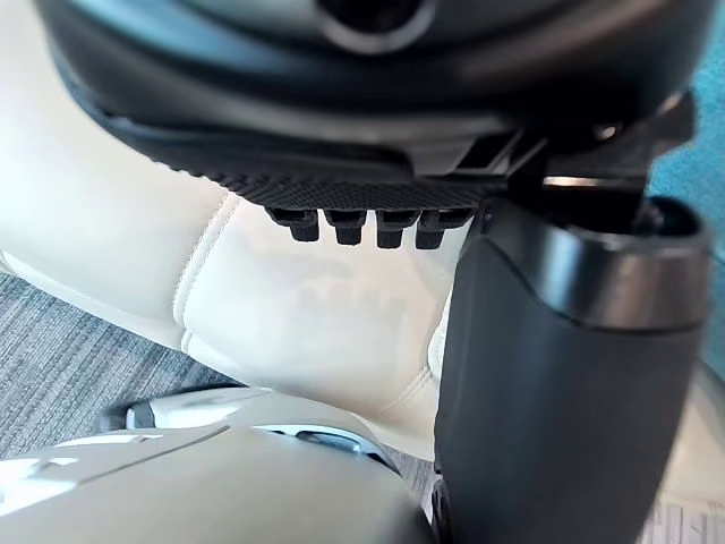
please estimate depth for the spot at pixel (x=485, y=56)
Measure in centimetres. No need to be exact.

4 centimetres

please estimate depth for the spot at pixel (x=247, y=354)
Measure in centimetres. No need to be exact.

23 centimetres

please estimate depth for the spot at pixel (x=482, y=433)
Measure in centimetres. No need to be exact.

6 centimetres

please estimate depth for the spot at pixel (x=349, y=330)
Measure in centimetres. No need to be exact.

23 centimetres

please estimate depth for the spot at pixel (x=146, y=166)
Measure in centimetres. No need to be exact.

21 centimetres

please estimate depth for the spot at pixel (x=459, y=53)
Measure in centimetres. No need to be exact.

4 centimetres

